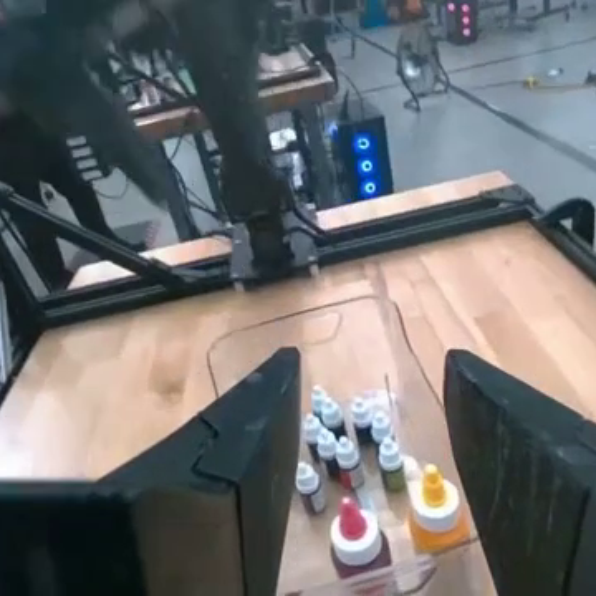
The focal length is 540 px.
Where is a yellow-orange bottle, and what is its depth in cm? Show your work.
Position in the image: (441, 528)
Edge pixels: (422, 479), (446, 548)
Apparent size = √((446 − 422)² + (548 − 479)²) = 73 px
Real size ≈ 4.1 cm
Depth = focal length × real size / apparent size = 540 × 4.1 / 73 = 30.3 cm
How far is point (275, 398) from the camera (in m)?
0.081
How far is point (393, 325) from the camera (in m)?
0.625
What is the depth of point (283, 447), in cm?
8.1
